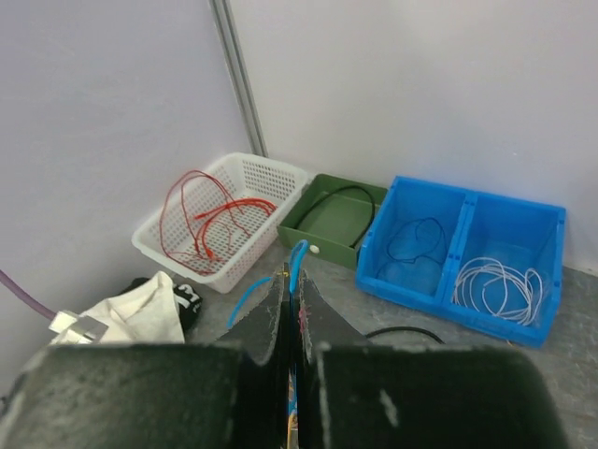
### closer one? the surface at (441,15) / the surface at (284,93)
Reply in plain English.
Of the surface at (441,15) and the surface at (284,93), nearest the camera position is the surface at (441,15).

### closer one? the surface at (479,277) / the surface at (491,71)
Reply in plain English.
Of the surface at (479,277) and the surface at (491,71), nearest the camera position is the surface at (491,71).

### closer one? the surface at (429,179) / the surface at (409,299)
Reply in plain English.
Of the surface at (429,179) and the surface at (409,299), nearest the camera position is the surface at (409,299).

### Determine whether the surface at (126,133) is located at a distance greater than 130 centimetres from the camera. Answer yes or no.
no

